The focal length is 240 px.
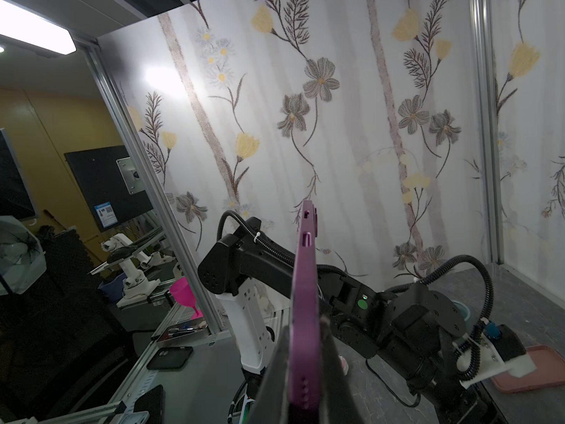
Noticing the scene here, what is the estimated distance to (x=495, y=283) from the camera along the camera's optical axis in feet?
2.22

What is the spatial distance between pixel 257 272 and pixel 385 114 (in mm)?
579

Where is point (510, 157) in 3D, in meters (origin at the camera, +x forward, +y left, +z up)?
(0.625, -0.657, 0.147)

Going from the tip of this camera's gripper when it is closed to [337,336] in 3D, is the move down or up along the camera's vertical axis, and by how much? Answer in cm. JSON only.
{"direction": "down", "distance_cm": 12.5}

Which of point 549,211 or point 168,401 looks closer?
point 549,211

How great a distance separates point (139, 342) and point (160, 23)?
1.56 m

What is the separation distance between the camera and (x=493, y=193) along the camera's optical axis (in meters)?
0.70

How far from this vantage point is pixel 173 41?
67.2cm

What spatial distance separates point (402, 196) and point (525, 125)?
0.35 m

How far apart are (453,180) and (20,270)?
3.54 metres

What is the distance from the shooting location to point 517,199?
0.64m

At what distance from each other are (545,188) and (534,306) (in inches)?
11.37

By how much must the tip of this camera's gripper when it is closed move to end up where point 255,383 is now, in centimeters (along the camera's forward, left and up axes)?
(43.2, 6.3, -29.2)

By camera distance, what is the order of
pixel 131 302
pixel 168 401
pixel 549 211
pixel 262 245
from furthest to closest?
pixel 131 302, pixel 168 401, pixel 549 211, pixel 262 245

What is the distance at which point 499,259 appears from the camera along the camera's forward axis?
760 mm

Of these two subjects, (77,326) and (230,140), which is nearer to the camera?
(230,140)

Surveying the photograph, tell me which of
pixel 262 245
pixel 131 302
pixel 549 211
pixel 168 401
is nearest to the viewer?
pixel 262 245

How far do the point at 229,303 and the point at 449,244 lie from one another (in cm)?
75.8

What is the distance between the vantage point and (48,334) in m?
1.33

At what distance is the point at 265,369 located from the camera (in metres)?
0.52

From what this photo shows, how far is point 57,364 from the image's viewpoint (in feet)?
4.29

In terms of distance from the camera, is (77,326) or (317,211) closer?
(317,211)

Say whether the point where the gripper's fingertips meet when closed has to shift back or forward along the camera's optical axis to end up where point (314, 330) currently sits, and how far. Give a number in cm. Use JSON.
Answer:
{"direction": "back", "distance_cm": 2.2}

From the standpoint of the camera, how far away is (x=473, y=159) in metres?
0.70

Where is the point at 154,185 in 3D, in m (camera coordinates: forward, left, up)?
(0.786, 0.392, 0.079)

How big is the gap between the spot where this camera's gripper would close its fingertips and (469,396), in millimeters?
345

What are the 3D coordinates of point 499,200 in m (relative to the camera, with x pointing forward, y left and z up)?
(0.704, -0.697, 0.034)
